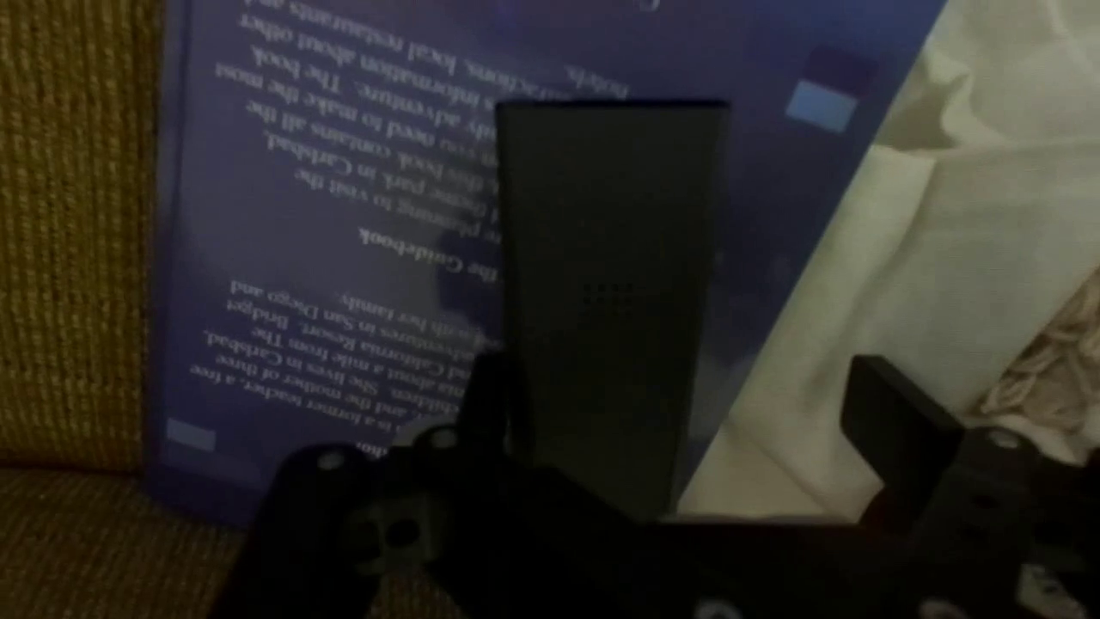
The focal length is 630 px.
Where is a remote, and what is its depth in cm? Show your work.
Position in the image: (610, 284)
Edges: (503, 310), (704, 310)
Apparent span = 704 - 503 = 201 px
Physical span ≈ 4.6 cm
Distance = focal length × physical span / apparent span = 630 × 4.6 / 201 = 14.4 cm
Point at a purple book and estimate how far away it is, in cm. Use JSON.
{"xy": [336, 266], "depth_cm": 15.1}
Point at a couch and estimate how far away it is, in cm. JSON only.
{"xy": [77, 215], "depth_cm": 16.2}
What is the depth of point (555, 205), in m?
0.129
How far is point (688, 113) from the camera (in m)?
0.125
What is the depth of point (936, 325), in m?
0.147
